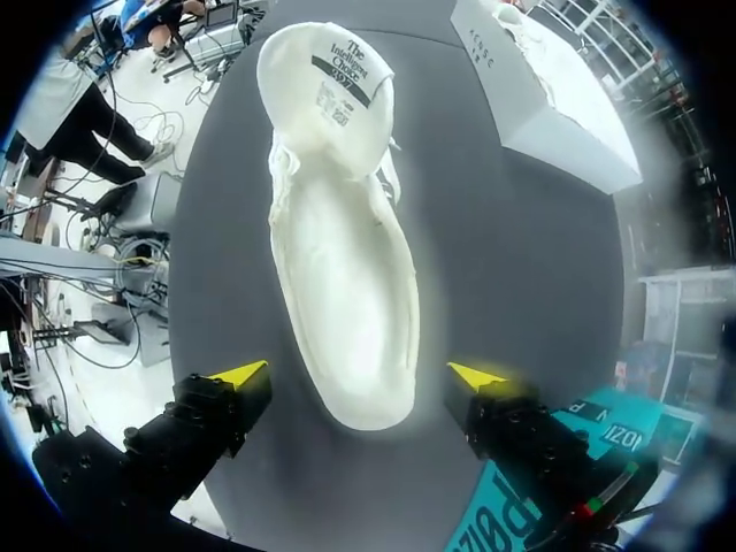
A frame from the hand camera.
Please tell me the depth of the shoe located at (346, 265) as seen from the camera.
Approx. 138 millimetres.
What's the camera's distance to the point at (277, 278)?
Approx. 215 millimetres.
Looking at this photo, would you say the point at (317, 206) is nearer to the camera than the point at (426, 248)?
Yes.
From the camera, how far is the point at (526, 196)?
Approx. 234 millimetres.
